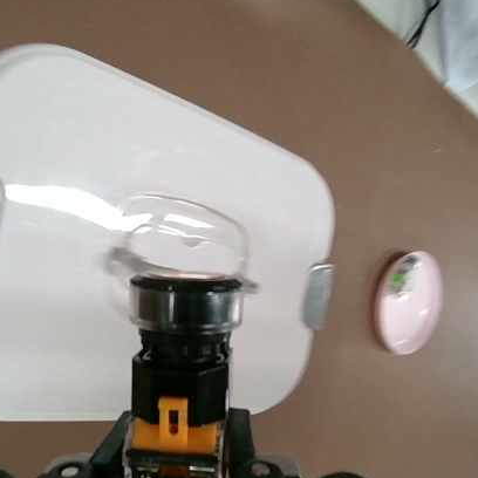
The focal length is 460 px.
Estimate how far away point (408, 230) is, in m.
0.79
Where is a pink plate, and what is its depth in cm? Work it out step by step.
Location: (408, 312)
Edge pixels: (408, 254), (408, 353)
Span in the image = 353 - 254 = 99 px
Actual span ≈ 18.1 cm
Distance from the camera = focal length * actual span / span in the image = 460 * 18.1 / 99 = 84.1 cm
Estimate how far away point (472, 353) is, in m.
1.00
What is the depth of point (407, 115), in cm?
74.5
